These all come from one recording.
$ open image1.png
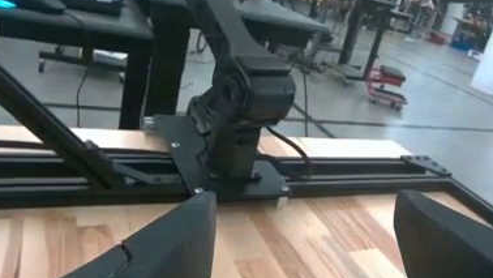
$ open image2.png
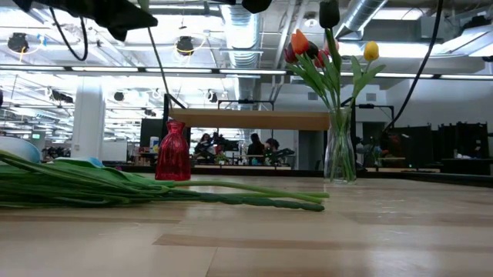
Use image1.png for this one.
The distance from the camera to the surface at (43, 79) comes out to 9.5 feet.
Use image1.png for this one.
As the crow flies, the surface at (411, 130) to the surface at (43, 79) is 9.4 feet.
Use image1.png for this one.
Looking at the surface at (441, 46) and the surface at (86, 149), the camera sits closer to the surface at (86, 149).
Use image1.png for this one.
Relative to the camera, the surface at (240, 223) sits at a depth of 1.5 feet.
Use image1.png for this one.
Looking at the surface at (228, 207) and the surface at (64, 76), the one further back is the surface at (64, 76).
